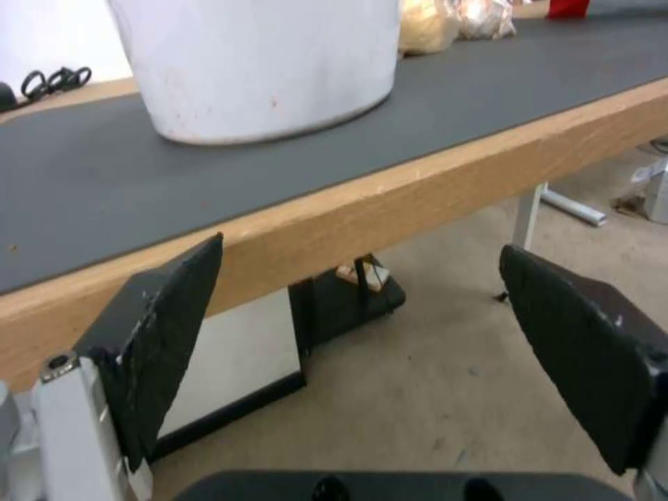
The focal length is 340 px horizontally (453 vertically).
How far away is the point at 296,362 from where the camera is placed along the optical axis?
1076mm

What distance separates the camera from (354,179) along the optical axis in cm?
15.9

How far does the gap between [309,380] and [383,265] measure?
51.0 centimetres

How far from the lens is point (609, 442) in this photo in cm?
8.0

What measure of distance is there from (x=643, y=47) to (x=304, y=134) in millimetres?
320

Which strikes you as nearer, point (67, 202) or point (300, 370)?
point (67, 202)

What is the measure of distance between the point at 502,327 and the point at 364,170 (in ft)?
3.879

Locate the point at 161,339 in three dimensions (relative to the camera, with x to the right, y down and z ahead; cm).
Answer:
(-4.3, 1.6, 8.4)

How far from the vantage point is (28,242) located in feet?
0.471

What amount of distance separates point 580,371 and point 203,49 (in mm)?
194

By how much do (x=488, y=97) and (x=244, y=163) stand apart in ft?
0.555

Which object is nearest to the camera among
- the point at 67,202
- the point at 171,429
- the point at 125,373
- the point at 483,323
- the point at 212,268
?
the point at 125,373

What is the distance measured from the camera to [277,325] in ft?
3.325

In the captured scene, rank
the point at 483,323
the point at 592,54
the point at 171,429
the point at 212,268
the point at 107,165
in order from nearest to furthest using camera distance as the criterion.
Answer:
the point at 212,268, the point at 107,165, the point at 592,54, the point at 171,429, the point at 483,323

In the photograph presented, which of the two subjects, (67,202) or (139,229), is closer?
(139,229)

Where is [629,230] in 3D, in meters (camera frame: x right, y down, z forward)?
(1.296, -0.071, 1.473)

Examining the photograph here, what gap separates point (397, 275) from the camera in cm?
144.2

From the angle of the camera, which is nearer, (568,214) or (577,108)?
(577,108)

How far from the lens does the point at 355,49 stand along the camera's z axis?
19.7 centimetres

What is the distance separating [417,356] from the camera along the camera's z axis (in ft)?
3.692

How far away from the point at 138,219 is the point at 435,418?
0.962 metres

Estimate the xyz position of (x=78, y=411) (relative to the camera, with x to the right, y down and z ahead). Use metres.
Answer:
(-0.047, 0.022, 0.061)

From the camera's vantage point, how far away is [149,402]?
0.259 feet
